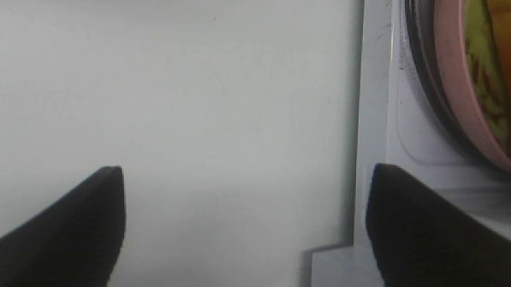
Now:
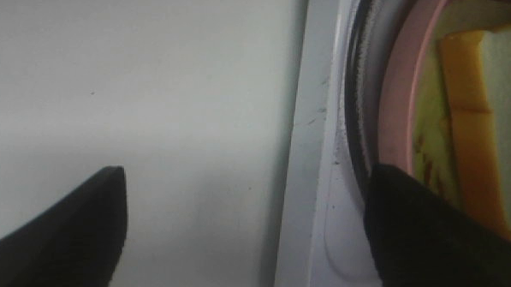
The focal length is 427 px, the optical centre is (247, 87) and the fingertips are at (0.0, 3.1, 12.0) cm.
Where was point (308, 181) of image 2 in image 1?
[380, 84]
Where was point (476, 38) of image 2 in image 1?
out of view
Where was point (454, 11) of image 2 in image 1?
out of view
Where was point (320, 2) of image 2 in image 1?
out of view
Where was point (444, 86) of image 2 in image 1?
out of view
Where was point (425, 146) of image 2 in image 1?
[472, 47]
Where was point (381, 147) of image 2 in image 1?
[438, 53]
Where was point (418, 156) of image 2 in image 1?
[468, 56]
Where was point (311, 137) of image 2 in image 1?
[379, 51]
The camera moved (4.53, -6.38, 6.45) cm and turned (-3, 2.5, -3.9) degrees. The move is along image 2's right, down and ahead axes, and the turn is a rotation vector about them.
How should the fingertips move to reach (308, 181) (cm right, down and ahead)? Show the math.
In image 1: (380, 84)
Lens distortion: small
Corrected for the turn = (380, 84) rotated by (3, -2.5, 3.9) degrees = (361, 70)
Shift in y = 70 - 181 = -111 px
Pixels from centre = 70 - 87 = -17 px
Depth = (focal length * move down - pixels from centre * move ahead) / shift = (427 * (-6.38) - (-17) * 6.45) / (-111) = (-2724.26 - (-109.65)) / (-111) = -2614.61 / (-111) = 23.6 cm
Right of the camera = (x - centre x) * depth / focal length = (308 - 247) * 23.6 / 427 = 3.4 cm
Down from the camera = (y - centre y) * depth / focal length = (181 - 87) * 23.6 / 427 = 5.2 cm
Offset = (right, down, depth) - fingertips = (3.4, 5.2, 23.6) - (0.0, 3.1, 12.0) = (3.4, 2.1, 11.6) cm
If I closed now, would that point be between the fingertips? no
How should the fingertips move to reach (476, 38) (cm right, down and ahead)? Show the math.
In image 1: out of view, so can't triangulate
Depth ≈ 20.3 cm
Right of the camera ≈ 10.7 cm
Down from the camera ≈ -2.3 cm
Offset = (right, down, depth) - fingertips = (10.7, -2.3, 20.3) - (0.0, 3.1, 12.0) = (10.7, -5.4, 8.3) cm
If I closed now, would that point be between the fingertips? no
